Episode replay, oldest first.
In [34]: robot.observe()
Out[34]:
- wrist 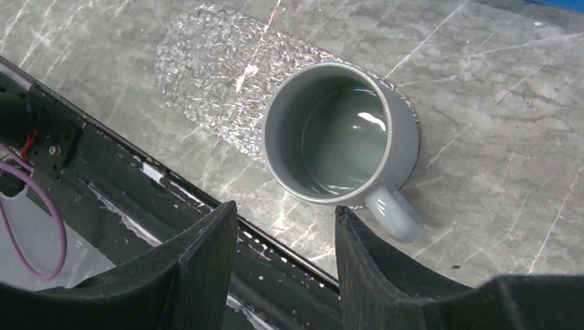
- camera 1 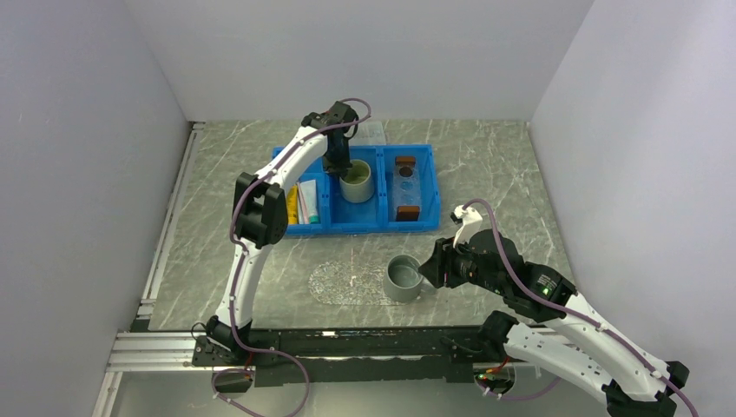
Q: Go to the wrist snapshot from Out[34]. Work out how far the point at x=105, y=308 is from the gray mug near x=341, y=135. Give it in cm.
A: 28.4 cm
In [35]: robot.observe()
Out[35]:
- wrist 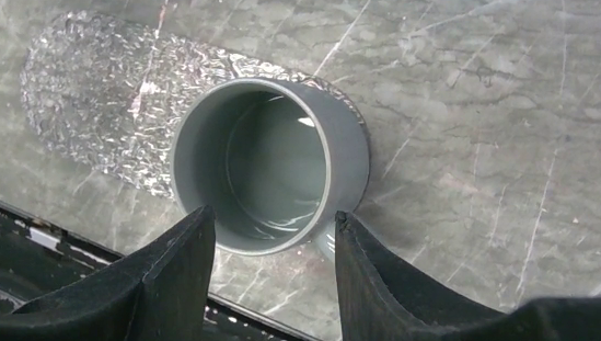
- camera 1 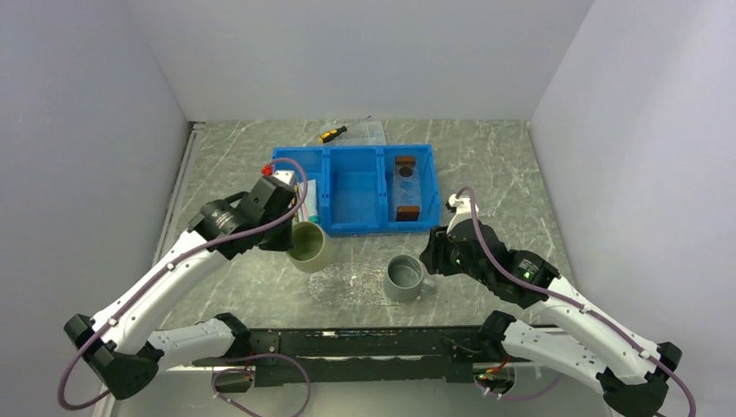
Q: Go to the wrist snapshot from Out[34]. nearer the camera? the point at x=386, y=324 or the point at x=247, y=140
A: the point at x=386, y=324
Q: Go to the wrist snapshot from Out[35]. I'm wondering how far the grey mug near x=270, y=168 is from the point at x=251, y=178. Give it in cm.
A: 1.6 cm
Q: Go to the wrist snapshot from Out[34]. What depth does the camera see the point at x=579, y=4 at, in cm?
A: 23.6 cm
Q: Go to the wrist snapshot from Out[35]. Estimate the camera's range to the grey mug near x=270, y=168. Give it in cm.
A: 32.2 cm
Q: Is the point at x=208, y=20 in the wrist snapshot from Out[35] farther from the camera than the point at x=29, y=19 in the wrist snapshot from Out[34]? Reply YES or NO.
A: NO
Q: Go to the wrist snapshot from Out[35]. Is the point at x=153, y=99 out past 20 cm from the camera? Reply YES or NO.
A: YES
